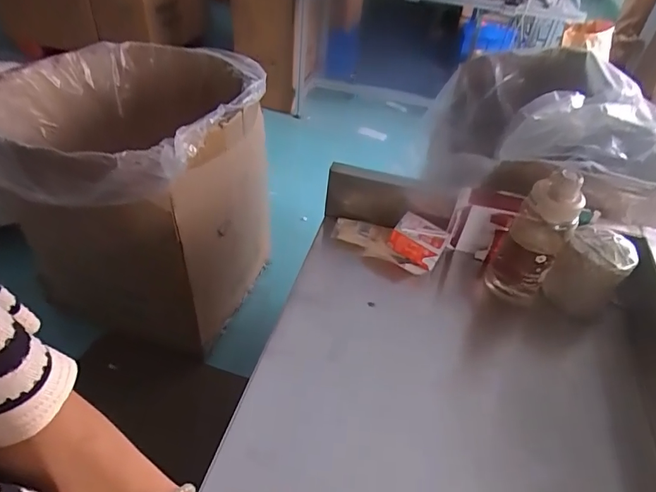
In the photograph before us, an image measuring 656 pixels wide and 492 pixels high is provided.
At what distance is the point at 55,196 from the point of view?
1060 mm

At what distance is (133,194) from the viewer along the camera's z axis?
1038mm

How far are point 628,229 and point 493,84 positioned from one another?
1.849 ft

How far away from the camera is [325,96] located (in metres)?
2.287

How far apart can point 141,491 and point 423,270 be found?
0.519 metres

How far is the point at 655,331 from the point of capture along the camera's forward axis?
1.884ft

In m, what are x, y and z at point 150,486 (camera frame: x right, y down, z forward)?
(-0.132, 0.179, 0.337)

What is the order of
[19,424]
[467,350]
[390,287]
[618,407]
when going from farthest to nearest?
1. [390,287]
2. [467,350]
3. [618,407]
4. [19,424]

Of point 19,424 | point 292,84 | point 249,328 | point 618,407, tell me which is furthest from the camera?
point 292,84

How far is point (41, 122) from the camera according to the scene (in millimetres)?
1360

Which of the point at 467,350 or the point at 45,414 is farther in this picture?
the point at 467,350

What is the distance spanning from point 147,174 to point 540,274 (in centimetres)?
82.8

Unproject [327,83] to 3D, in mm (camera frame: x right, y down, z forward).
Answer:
(-5, -800, 2230)

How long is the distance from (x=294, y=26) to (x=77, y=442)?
1.933 metres

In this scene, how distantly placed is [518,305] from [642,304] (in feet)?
0.517

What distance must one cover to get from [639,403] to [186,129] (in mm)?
983

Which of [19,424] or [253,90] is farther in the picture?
[253,90]

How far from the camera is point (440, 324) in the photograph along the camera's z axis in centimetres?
67.9

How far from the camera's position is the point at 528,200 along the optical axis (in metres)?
0.639

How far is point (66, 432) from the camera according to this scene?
0.345 meters

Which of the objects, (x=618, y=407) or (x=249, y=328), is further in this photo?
(x=249, y=328)

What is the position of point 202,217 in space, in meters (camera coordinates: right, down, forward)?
(-0.384, -0.087, 1.388)

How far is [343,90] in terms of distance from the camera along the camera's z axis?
2193 millimetres
